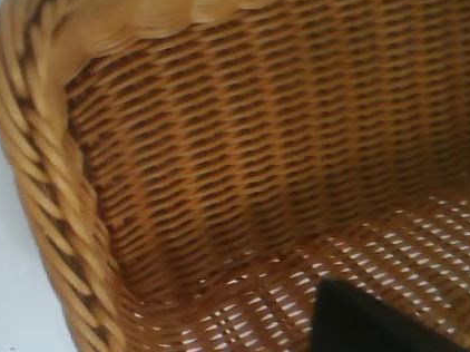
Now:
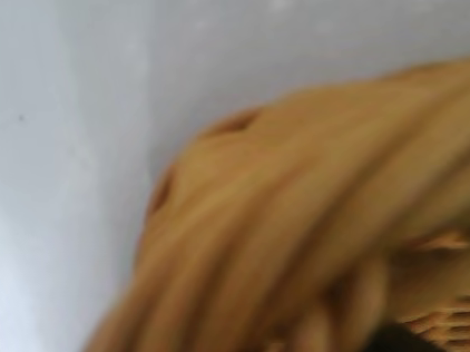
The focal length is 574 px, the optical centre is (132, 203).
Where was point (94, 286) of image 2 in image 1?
hidden
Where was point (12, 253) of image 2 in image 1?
out of view
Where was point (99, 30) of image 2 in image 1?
out of view
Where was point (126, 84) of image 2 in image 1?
hidden
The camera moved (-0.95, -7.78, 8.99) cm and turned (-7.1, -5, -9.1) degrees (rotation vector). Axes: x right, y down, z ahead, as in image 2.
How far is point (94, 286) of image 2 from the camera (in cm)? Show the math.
In image 1: hidden, so can't triangulate
Depth ≈ 16.1 cm
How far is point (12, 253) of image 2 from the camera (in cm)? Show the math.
In image 1: out of view, so can't triangulate
Depth ≈ 15.1 cm
